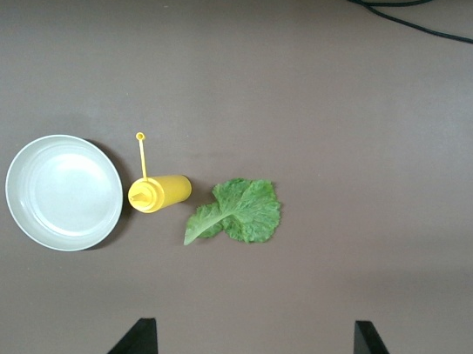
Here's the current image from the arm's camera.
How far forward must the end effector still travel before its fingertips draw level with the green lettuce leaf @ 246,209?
Looks like 41.0 cm.
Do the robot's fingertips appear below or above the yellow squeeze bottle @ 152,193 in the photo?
The robot's fingertips appear below the yellow squeeze bottle @ 152,193 in the photo.
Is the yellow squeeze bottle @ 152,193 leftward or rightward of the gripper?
The yellow squeeze bottle @ 152,193? left.
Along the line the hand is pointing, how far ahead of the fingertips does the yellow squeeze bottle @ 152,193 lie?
28.1 cm more.
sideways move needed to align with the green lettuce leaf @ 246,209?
From here, 4.3 cm left.
